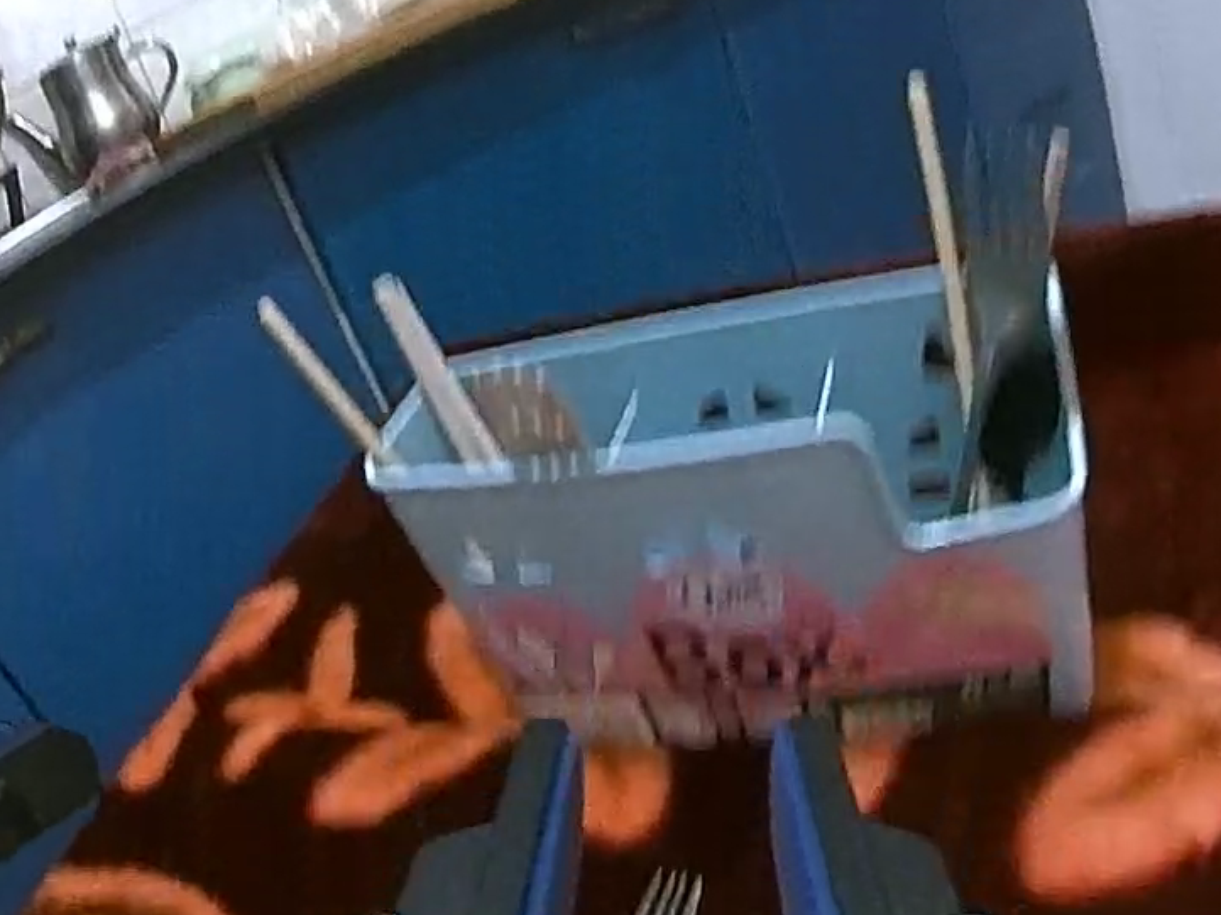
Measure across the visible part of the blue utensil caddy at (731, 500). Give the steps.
Real span ≈ 12.6 cm
Edge pixels: (707, 304), (761, 736)
Span in the image = √((761 − 707)² + (736 − 304)²) = 435 px
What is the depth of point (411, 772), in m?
0.336
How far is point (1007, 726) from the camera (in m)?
0.274
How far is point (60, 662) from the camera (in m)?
0.685
